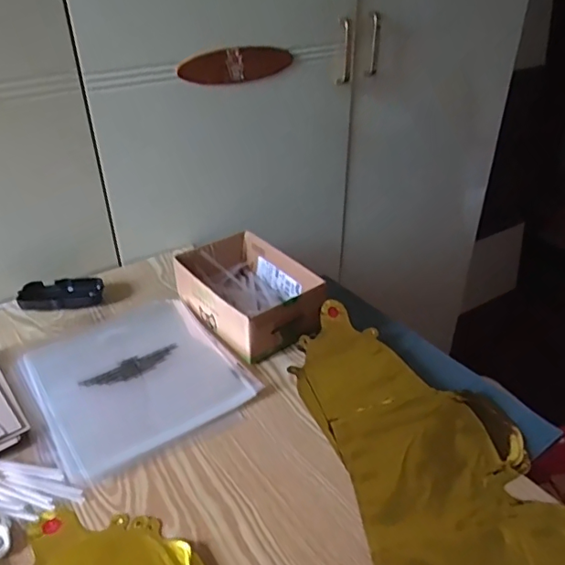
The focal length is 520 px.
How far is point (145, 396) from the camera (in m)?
0.592
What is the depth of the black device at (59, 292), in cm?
72.0
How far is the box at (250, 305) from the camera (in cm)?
67.8
